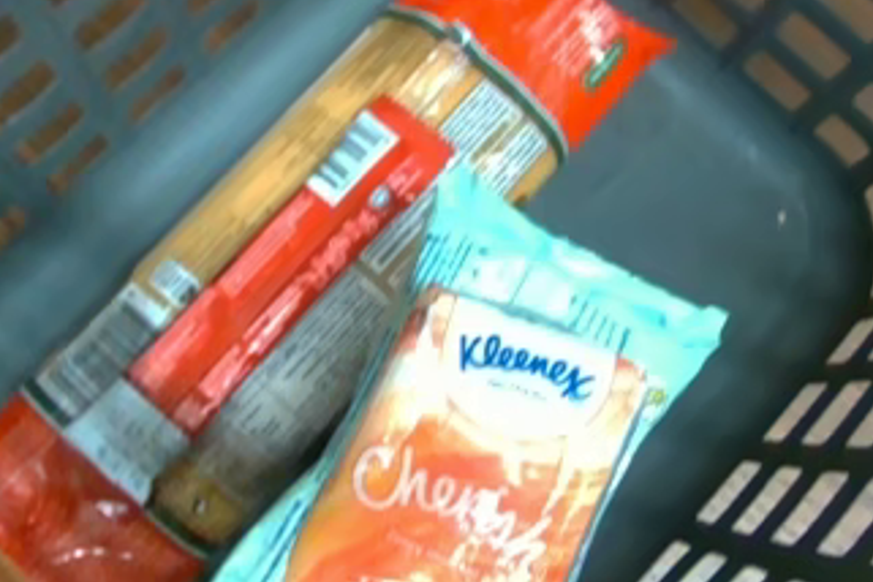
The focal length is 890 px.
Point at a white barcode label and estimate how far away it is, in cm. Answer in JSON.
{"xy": [365, 142], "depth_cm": 29.0}
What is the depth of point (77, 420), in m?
0.270
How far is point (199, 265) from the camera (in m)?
0.289
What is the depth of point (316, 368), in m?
0.283
